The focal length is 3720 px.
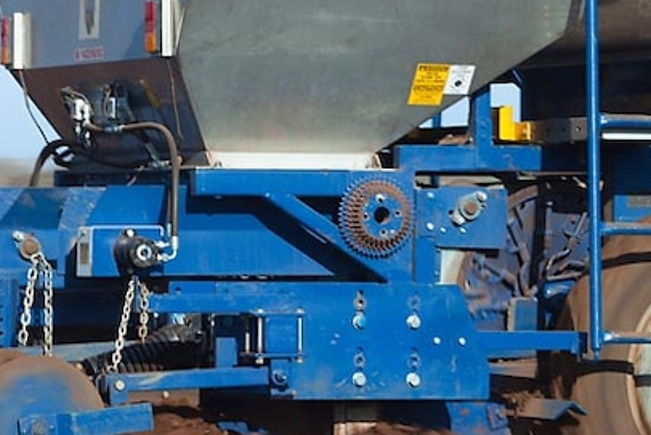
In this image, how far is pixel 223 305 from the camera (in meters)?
12.8

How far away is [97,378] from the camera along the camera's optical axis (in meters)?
12.6

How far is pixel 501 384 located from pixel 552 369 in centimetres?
49

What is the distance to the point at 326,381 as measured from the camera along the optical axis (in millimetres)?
12878

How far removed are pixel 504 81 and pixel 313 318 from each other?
7.23 feet

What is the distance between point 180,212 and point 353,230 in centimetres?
63

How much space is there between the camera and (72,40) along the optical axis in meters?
13.8

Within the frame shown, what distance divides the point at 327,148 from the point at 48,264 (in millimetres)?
1086

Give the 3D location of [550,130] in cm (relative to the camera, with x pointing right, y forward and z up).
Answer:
(85, 1403, 33)

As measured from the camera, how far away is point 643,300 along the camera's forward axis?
1314cm

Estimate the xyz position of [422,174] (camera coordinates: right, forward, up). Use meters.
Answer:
(0.37, 14.04, 0.16)

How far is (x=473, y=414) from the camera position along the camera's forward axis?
1355 cm

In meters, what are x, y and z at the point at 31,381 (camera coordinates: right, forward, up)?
(-0.95, 12.01, -0.53)

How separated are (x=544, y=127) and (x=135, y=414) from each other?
262cm

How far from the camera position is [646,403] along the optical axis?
13301 mm

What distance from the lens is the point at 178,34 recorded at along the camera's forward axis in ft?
41.3

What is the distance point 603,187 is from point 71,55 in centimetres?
211

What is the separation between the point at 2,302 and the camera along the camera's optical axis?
13329 mm
